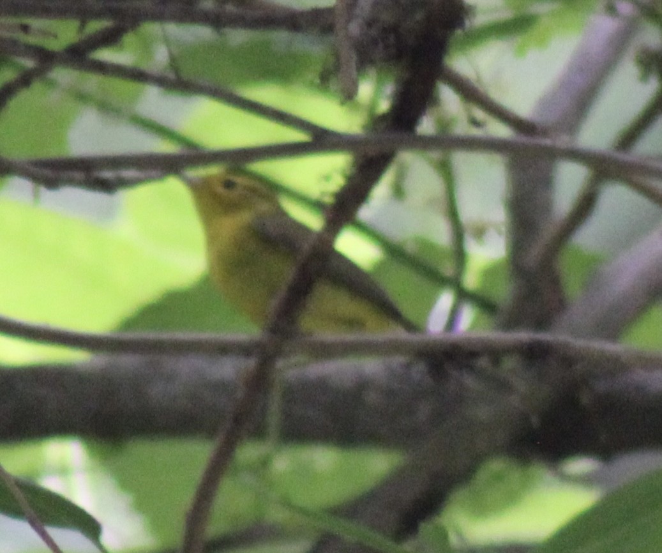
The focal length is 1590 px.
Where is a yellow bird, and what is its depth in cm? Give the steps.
Pixel: (272, 257)
Endpoints: (185, 179), (413, 328)
Size in the image = sqrt((413 - 185)^2 + (328 - 179)^2) = 272 px
Physical size ≈ 9.0 cm
Distance from the camera = focal length * physical size / size in the image = 1590 * 9.0 / 272 = 52.6 cm
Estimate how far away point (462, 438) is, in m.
0.44
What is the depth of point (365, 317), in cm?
51.9
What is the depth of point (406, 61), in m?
0.31
